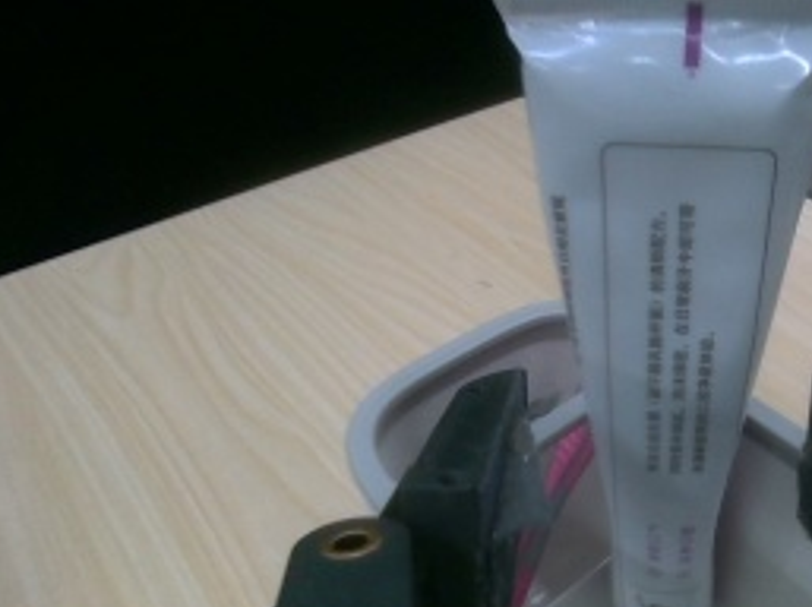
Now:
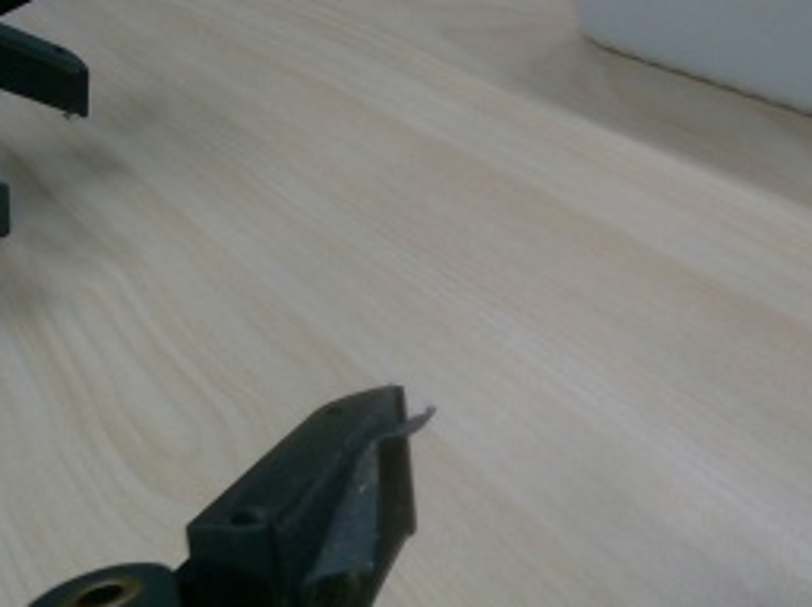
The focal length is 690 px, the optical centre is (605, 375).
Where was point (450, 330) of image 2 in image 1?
out of view
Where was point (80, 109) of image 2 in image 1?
out of view
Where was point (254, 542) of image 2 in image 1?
on the gripper
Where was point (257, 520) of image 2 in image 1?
on the gripper
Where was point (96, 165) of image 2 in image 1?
out of view
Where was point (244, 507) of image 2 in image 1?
on the gripper
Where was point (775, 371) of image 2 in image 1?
out of view
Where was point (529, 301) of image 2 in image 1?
out of view
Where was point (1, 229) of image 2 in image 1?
out of view
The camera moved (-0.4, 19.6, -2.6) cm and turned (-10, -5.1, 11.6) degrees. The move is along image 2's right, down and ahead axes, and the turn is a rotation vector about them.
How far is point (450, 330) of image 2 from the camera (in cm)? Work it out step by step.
In image 1: out of view, so can't triangulate
Estimated depth ≈ 19.3 cm
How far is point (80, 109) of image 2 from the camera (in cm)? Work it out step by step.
In image 1: out of view, so can't triangulate
Estimated depth ≈ 27.3 cm
